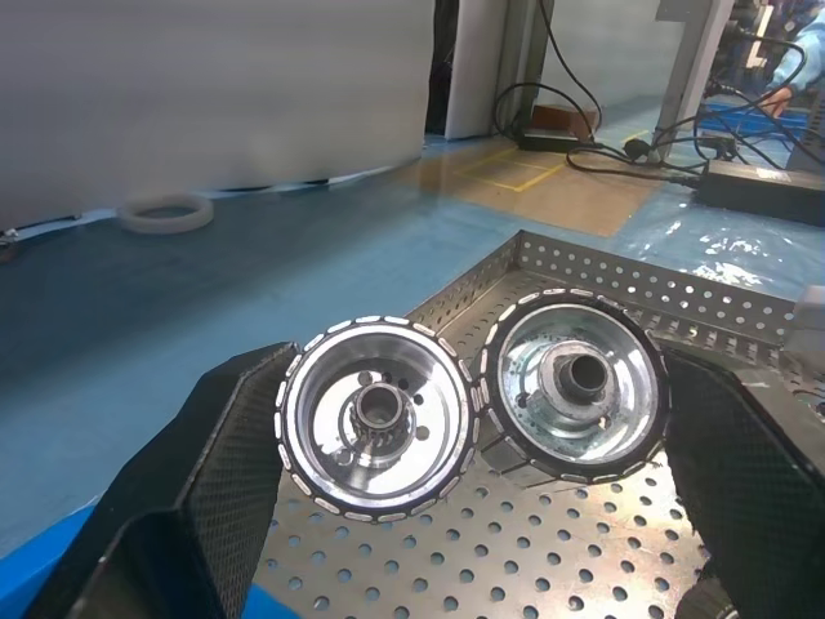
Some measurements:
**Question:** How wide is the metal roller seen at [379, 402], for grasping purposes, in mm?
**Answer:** It's about 34mm across.

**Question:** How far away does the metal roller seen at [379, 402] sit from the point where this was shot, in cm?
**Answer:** About 8.9cm from the camera.

